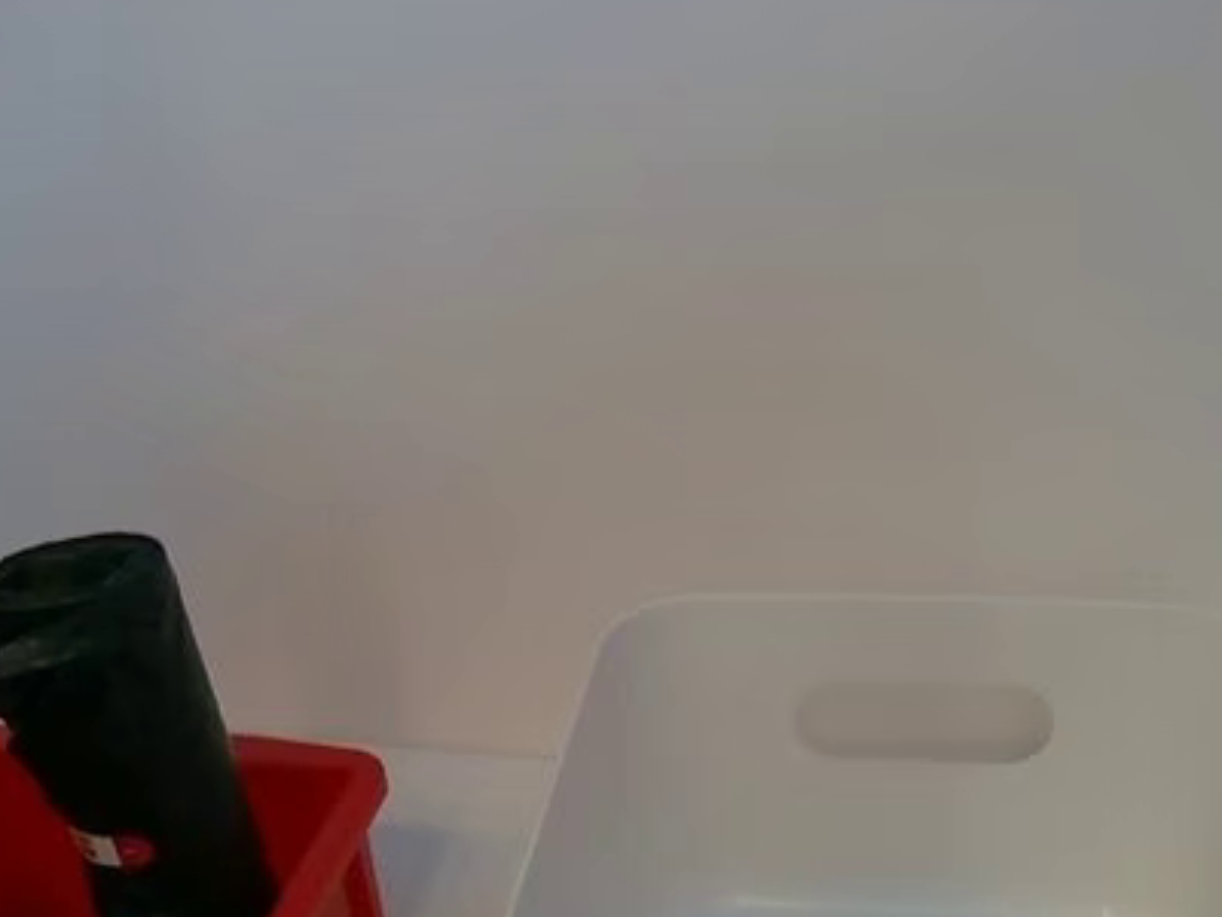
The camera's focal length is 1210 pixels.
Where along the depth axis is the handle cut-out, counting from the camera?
37.1cm.

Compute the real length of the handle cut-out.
7.7cm.

